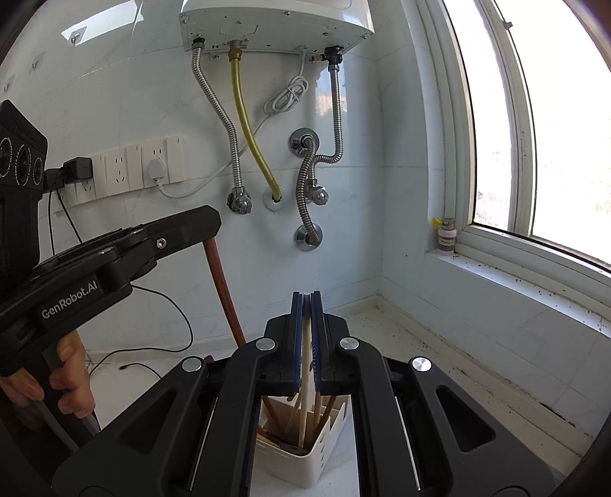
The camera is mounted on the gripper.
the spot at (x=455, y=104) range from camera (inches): 15
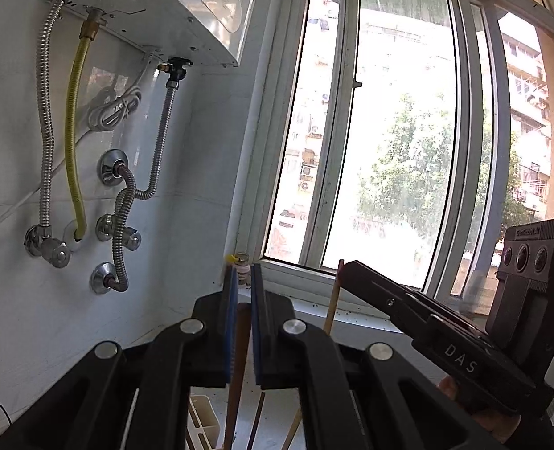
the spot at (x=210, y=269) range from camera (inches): 25
